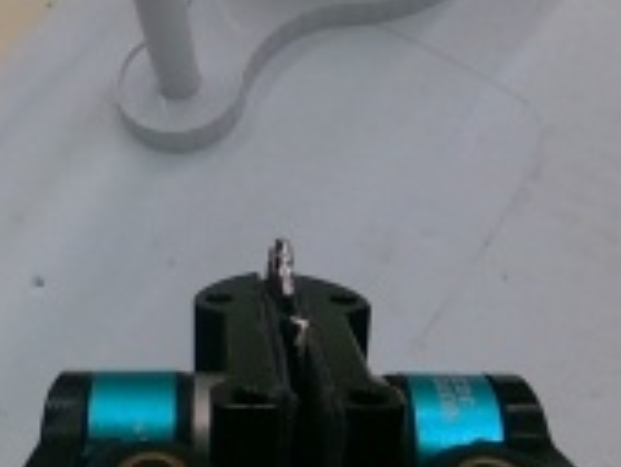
Pixel (12, 387) — depth in millimeters? Just the number.

316

140 mm — is pixel (178, 42) closer than that to the camera? Answer yes or no.

no

What's the distance to pixel (538, 27) from the camera position in millimeters? Just the number.

396

Please tell me the depth of pixel (424, 351) as seen from the camera. Give it in millimeters. Just the number.

330

How far away does pixel (82, 185) sit from the point where this was shot in millimeters? Just the number.

356

What distance is pixel (192, 53) from the camera at in millimeters? Just the number.

343

